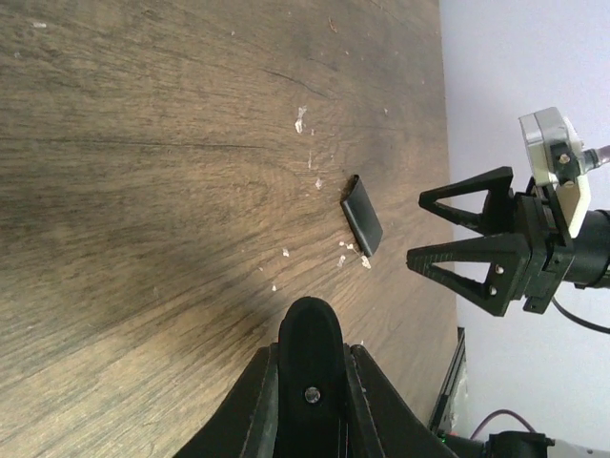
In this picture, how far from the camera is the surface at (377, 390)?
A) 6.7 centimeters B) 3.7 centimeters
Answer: A
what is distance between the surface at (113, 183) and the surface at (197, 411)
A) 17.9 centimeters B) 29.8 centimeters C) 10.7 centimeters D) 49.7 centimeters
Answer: C
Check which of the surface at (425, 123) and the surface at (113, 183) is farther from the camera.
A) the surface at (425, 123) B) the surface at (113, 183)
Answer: A
